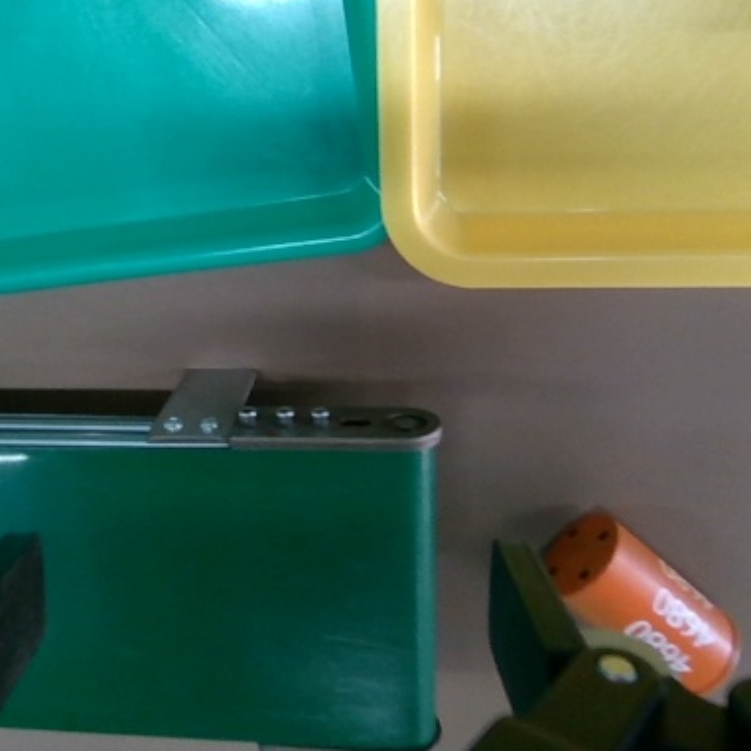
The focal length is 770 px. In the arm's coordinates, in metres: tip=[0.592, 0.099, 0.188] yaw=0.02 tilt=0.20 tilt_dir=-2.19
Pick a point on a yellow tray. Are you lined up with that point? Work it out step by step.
Yellow tray: at (610, 115)
Spot straight below the gripper: (346, 299)
Offset right in the image ≈ 0.109 m
Offset up in the image ≈ 0.082 m
Image right, in the arm's axes = (cos(yaw), sin(yaw)) = (cos(0.02), sin(0.02)) = (1.000, 0.020)
Image up, in the arm's axes = (-sin(yaw), cos(yaw)) = (-0.020, 1.000)
Move = offset right × image right + offset up × image up = 0.109 × (1.000, 0.020) + 0.082 × (-0.020, 1.000) = (0.107, 0.084) m
Goal = tip + move = (0.592, 0.099) + (0.107, 0.084) = (0.699, 0.183) m
Length of the move = √(0.107² + 0.084²) = 0.136 m
Lined up (within 0.02 m)? 0.136 ≥ 0.02, so no
